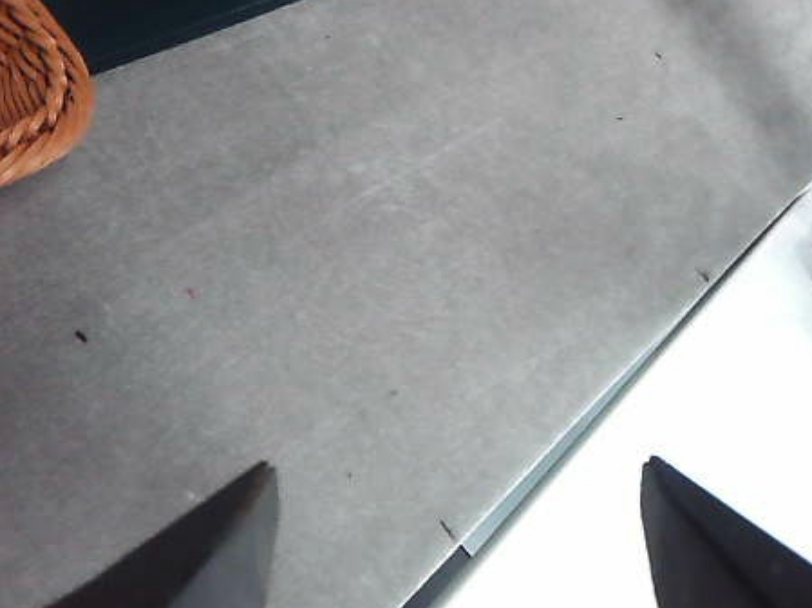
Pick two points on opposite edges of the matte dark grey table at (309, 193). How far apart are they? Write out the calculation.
Actual size ≈ 24.8 cm
Edge pixels: (179, 49), (544, 453)
Size in pixels = √((544 - 179)² + (453 - 49)²) = 544 px
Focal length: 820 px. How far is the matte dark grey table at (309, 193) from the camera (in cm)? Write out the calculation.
Distance = focal length × actual size / size in pixels = 820 × 24.8 / 544 = 37.4 cm
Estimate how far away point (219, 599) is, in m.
0.098
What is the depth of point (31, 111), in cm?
27.9
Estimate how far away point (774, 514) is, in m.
0.408
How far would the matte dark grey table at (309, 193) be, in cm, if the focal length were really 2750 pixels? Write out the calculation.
Distance = focal length × actual size / size in pixels = 2750 × 24.8 / 544 = 125.4 cm
